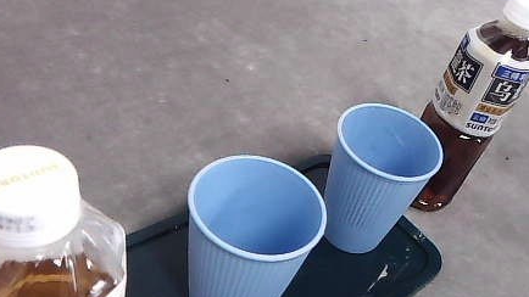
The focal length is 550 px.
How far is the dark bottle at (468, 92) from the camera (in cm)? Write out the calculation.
True size ≈ 6.2 cm
Endpoints: (441, 77), (506, 114)
Apparent size = √((506 - 441)² + (114 - 77)²) = 75 px
Depth = focal length × true size / apparent size = 550 × 6.2 / 75 = 45.5 cm
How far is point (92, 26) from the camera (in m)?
0.579
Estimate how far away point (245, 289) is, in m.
0.335
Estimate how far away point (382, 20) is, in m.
0.791
